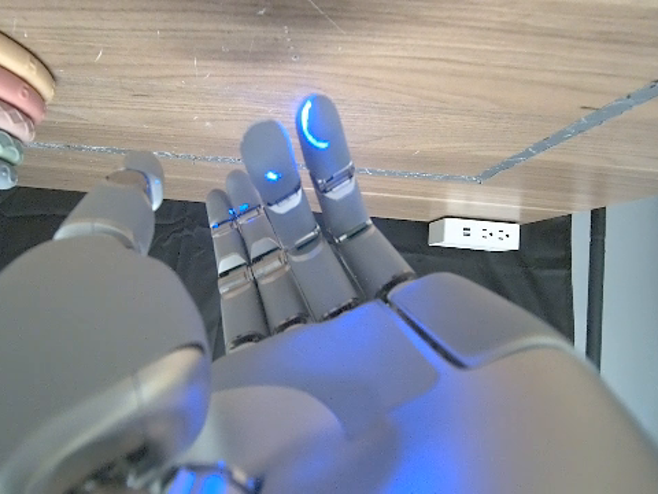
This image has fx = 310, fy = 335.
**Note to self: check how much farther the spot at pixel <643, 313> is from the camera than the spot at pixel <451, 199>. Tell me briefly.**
Roughly 98.9 cm.

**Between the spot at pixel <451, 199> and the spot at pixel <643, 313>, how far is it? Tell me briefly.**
Close to 152.3 cm.

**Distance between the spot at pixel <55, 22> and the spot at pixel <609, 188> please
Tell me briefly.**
54.7 cm or so.

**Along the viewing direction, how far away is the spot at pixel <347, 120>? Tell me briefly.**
26.9 cm or so.

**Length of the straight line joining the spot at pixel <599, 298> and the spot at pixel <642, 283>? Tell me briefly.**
The distance is about 123.4 cm.

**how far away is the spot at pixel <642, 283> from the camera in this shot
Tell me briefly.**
The camera is 149.8 cm from the spot at pixel <642, 283>.

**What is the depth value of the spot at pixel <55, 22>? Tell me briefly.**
It's about 16.4 cm away.

